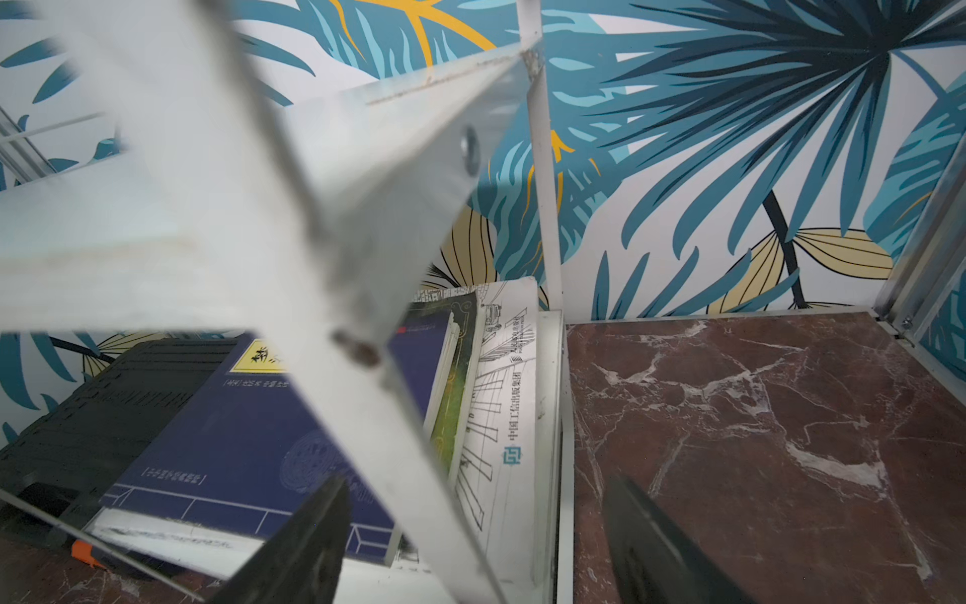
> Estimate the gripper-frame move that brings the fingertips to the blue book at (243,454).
Left by 13.4 cm, then down by 7.4 cm, then forward by 7.3 cm.
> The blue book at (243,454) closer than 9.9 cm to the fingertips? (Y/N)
N.
